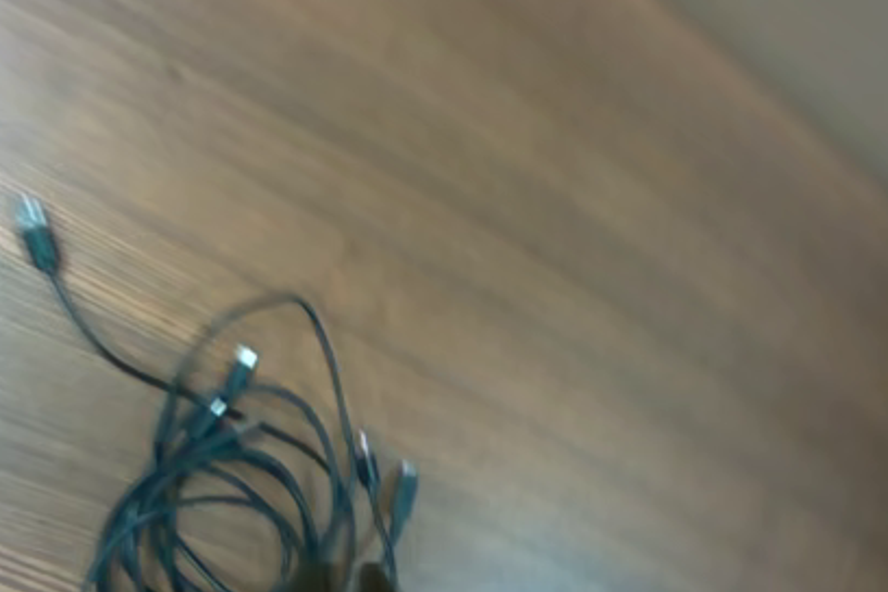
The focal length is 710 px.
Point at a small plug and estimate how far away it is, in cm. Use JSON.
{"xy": [33, 223], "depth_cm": 34.0}
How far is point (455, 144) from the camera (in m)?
0.44
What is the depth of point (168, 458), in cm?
35.5
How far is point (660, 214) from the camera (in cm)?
49.7
